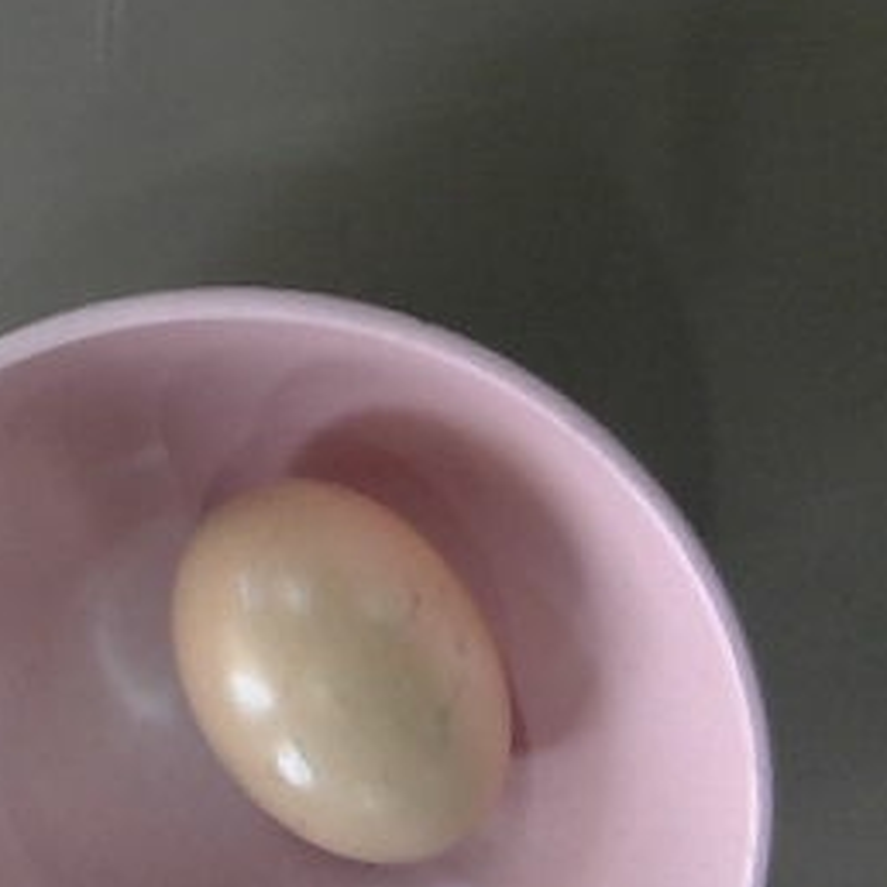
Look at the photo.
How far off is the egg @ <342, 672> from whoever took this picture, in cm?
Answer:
Roughly 21.2 cm.
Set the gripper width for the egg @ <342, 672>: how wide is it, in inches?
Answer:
Roughly 1.6 in.
